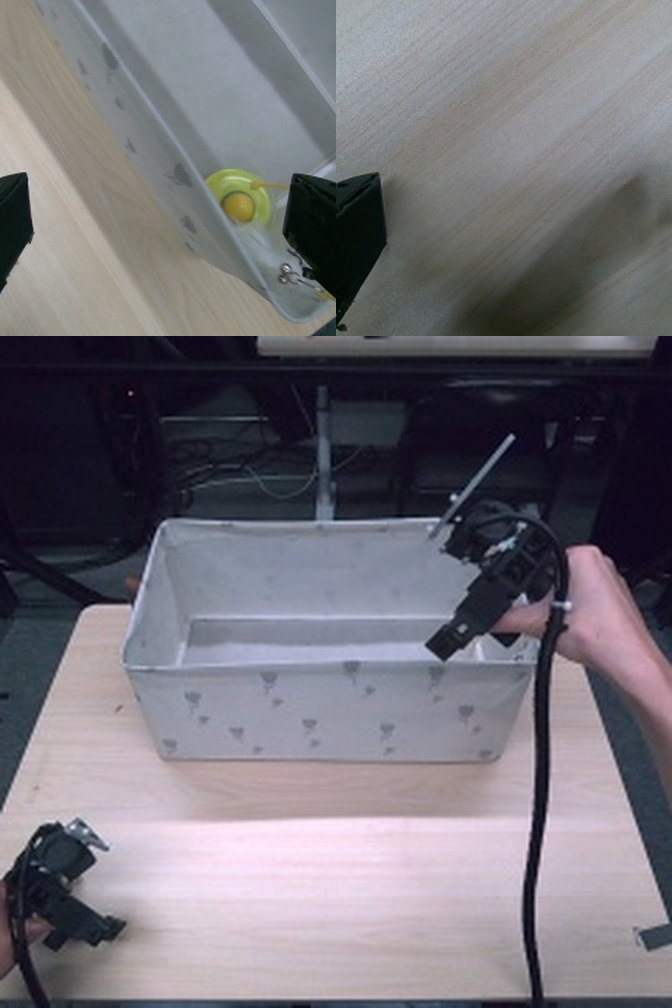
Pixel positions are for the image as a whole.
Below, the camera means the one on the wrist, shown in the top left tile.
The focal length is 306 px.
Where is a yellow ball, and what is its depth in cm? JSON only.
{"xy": [237, 203], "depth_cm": 35.6}
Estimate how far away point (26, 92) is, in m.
0.398
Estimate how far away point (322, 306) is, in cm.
19.2
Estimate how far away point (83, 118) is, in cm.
39.7
